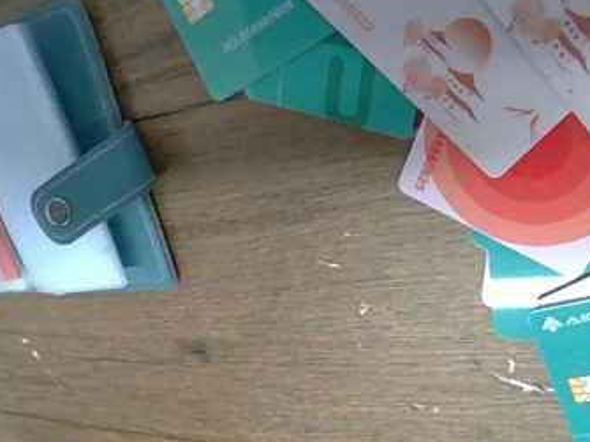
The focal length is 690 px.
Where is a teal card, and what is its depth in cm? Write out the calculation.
Pixel: (333, 83)
Opposite edges: (326, 119), (346, 42)
Apparent size = √((346 − 326)² + (119 − 42)²) = 80 px
True size ≈ 2.1 cm
Depth = focal length × true size ÷ apparent size = 690 × 2.1 ÷ 80 = 18.1 cm
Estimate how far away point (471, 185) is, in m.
0.18
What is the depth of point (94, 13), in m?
0.22
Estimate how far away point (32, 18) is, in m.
0.23
